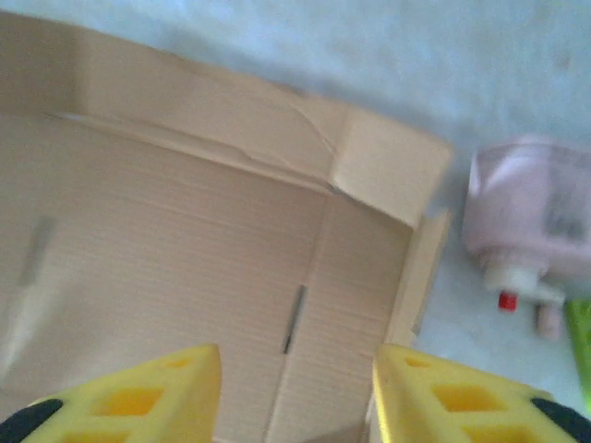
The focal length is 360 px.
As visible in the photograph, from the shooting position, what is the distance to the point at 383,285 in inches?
8.76

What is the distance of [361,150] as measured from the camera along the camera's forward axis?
24.4 centimetres

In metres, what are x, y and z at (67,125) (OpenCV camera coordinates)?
(-0.156, -0.069, 0.246)

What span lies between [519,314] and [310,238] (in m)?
0.135

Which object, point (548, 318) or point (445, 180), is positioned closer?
point (548, 318)

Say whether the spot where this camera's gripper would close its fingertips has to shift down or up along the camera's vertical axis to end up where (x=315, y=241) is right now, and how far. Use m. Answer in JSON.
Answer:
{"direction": "up", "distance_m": 0.025}

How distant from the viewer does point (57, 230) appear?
0.750 feet

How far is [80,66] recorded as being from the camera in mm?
256

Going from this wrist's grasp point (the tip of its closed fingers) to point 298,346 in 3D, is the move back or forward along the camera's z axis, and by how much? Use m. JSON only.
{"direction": "forward", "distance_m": 0.120}

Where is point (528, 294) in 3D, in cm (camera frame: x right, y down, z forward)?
(12.3, 3.7, 19.0)

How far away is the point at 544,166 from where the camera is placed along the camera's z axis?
18.2cm

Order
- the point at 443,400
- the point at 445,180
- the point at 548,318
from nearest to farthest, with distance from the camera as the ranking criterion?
the point at 443,400 < the point at 548,318 < the point at 445,180

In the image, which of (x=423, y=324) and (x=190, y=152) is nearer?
(x=423, y=324)

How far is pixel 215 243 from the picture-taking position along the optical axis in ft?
0.748

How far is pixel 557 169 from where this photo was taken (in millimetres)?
181

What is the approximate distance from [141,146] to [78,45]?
0.095 metres

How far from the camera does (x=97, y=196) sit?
23.4 cm

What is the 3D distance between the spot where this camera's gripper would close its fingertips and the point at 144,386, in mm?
38

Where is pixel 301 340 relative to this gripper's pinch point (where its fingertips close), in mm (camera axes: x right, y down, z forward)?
(3, 32, 121)

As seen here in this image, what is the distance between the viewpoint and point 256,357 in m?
0.212

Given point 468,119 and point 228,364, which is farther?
point 468,119

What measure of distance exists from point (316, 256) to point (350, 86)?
0.124 metres

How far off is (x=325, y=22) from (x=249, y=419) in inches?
10.74

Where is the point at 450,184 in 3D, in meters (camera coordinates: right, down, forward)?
(0.102, -0.027, 0.239)

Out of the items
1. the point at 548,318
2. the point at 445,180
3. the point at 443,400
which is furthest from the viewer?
the point at 445,180

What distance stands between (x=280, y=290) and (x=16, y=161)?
0.643 ft

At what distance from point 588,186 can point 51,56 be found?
0.343m
